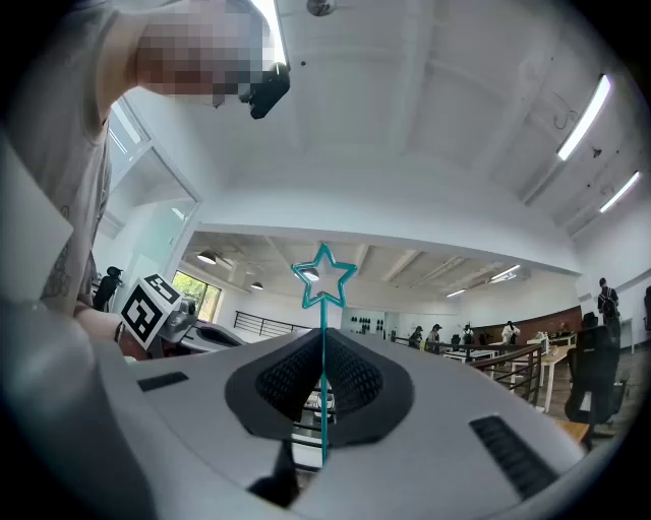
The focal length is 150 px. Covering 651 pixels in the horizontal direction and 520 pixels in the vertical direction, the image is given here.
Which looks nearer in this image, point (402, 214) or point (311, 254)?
point (402, 214)

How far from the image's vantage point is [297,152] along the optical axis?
2.134 metres

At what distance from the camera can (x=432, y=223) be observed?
56.75 inches

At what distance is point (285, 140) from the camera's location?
202.2 centimetres

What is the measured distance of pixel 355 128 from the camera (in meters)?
1.813

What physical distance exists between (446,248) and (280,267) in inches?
249.37

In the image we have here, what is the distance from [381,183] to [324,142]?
1171 millimetres

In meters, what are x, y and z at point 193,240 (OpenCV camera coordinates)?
(-4.594, -0.579, 4.326)

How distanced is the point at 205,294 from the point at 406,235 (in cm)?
759.1

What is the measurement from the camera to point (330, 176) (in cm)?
182.5

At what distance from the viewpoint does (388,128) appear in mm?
1711

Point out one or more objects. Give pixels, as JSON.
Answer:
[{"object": "thin teal star stick", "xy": [322, 392]}]

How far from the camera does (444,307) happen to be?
5.871 metres

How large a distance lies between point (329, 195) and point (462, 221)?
63.26 inches

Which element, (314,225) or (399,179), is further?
(399,179)

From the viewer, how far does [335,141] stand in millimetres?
2036

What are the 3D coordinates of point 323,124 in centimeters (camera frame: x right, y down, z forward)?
(-4.1, -192.0, 181.7)

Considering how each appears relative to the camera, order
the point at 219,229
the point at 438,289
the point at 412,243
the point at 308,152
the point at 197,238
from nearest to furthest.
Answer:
the point at 412,243 → the point at 219,229 → the point at 308,152 → the point at 197,238 → the point at 438,289
